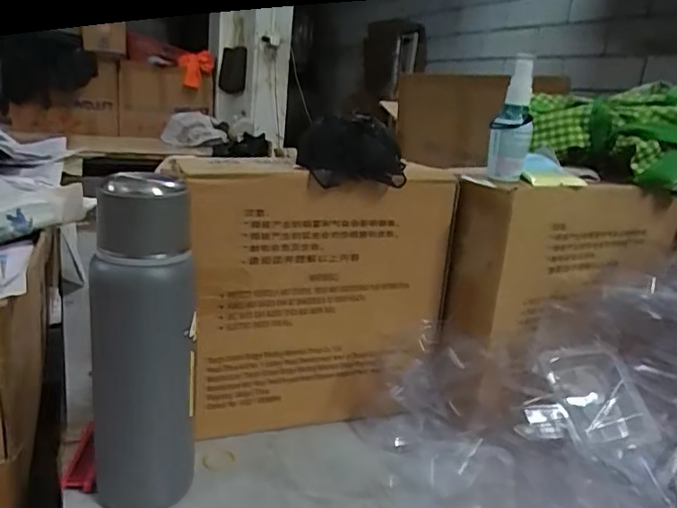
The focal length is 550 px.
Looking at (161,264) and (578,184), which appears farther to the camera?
(578,184)

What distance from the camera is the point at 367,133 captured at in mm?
520

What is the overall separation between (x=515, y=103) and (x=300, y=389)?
36.0cm

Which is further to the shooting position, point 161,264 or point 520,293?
point 520,293

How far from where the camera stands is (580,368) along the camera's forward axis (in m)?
0.546

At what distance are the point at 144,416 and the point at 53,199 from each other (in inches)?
16.87

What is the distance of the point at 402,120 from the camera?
1550 mm

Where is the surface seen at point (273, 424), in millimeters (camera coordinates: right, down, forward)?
(-70, 180, 583)

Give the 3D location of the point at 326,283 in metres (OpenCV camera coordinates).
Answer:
(-0.012, 0.029, 0.553)

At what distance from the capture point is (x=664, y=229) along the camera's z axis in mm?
660

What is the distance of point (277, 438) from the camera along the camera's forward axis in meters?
0.576

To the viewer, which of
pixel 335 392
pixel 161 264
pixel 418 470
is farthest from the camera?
pixel 335 392

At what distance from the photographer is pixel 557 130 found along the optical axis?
0.662m

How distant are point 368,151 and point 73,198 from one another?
45.4 cm

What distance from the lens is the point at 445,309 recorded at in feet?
1.996

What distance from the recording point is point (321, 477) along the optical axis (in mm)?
519

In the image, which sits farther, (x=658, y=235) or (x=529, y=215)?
(x=658, y=235)

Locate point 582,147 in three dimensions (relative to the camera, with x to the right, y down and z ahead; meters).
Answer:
(0.284, -0.124, 0.664)

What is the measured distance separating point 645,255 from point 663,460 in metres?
0.252

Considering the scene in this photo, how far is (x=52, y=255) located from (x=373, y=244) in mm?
631

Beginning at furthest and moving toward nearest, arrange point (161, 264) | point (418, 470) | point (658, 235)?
1. point (658, 235)
2. point (418, 470)
3. point (161, 264)

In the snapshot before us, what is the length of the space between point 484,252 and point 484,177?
3.32 inches

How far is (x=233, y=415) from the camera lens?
56.2cm
